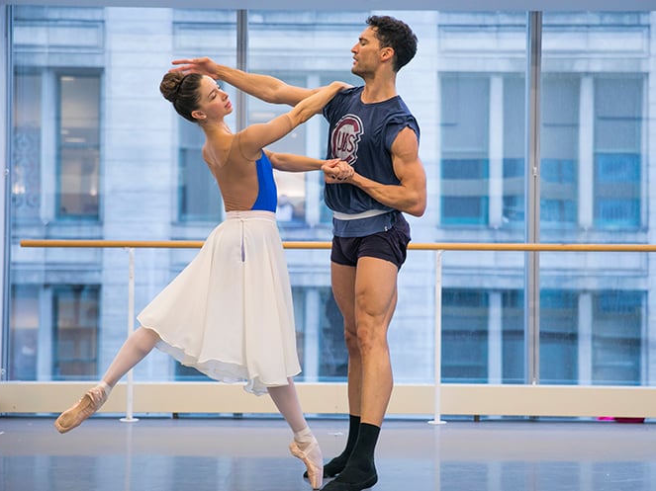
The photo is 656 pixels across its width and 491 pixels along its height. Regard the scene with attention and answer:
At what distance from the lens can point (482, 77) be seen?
11013 mm

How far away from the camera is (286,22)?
1102 cm

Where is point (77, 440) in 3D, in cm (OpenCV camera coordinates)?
(-110, 85, 822)

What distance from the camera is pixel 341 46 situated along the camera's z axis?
11.1 m

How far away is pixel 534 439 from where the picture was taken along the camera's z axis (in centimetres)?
872

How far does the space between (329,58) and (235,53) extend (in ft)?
1.83

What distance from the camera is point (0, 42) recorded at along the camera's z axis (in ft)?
31.5

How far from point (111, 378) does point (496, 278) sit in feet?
17.0

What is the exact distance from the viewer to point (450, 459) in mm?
7449

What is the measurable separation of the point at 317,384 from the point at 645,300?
223 centimetres

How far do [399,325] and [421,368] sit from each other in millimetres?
285

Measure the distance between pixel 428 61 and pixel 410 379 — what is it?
1.88 m

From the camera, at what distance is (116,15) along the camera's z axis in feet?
36.0

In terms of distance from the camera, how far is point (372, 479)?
229 inches

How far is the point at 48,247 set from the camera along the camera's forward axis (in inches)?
393

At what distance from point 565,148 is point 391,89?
4765mm

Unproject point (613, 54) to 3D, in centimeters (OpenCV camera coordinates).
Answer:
(167, -111, 1098)

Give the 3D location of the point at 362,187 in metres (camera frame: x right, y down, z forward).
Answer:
(0.11, -0.19, 6.02)
